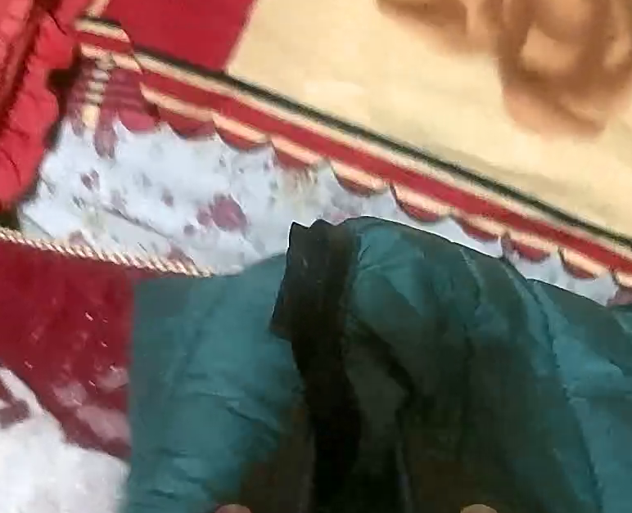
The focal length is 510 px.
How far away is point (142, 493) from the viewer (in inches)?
6.15

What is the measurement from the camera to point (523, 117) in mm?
263

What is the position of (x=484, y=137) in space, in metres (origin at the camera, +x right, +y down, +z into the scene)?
(0.093, -0.068, 0.268)

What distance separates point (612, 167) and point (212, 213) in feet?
0.80

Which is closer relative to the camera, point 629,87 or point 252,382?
point 252,382

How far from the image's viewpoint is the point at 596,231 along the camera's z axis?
266mm

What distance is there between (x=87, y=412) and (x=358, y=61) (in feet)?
0.79

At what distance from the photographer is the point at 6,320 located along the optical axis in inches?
11.00

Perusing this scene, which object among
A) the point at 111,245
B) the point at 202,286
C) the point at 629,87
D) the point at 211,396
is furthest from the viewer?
the point at 111,245

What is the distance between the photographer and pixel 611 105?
25.4 cm

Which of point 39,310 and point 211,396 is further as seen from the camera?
point 39,310

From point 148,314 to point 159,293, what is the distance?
0.040 feet

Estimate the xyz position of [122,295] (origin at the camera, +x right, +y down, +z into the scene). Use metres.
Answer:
(-0.121, 0.023, 0.299)

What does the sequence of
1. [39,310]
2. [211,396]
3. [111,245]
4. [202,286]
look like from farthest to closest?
[111,245] > [39,310] > [202,286] > [211,396]

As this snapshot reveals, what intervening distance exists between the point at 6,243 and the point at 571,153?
1.210 ft

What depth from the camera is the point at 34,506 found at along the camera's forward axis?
0.614 ft

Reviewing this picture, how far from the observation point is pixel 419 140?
0.897ft

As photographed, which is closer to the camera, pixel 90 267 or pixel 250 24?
pixel 250 24

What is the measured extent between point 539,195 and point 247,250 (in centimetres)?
17.6

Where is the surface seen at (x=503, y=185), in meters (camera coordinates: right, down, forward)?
(0.105, -0.042, 0.270)

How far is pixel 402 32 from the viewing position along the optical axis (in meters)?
0.27

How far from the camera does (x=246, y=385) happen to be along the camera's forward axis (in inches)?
7.13

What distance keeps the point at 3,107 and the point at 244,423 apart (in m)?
0.27
